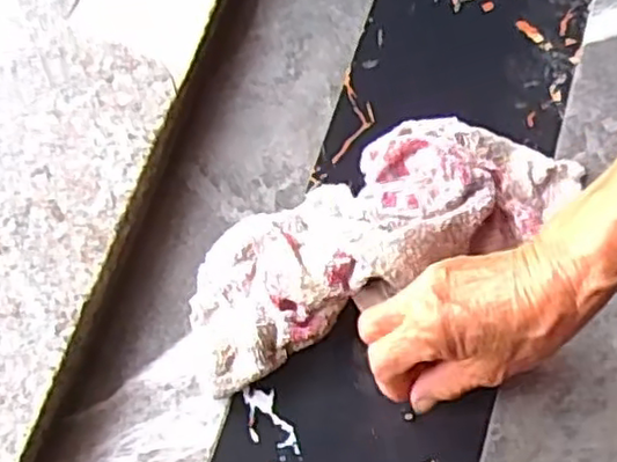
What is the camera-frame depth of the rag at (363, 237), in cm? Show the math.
Edges: (203, 371), (585, 169)
Actual span parallel to the image plane: about 26.1 cm
Apparent span = sqrt((585 - 203)^2 + (371 - 169)^2) = 432 px
Focal length: about 760 px
Distance from the camera = focal length * actual span / apparent span = 760 * 26.1 / 432 = 45.9 cm
